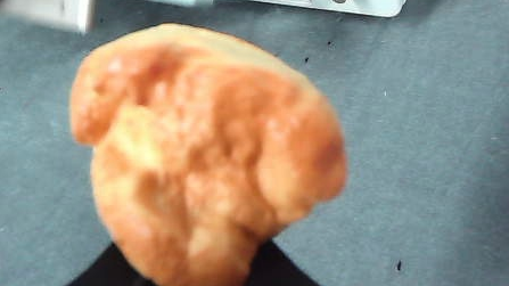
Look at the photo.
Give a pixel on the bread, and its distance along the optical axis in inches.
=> 203,148, 3.1 in
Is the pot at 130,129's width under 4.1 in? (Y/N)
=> This photo doesn't show any pot.
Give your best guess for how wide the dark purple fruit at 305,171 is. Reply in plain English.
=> I can't spot any dark purple fruit.
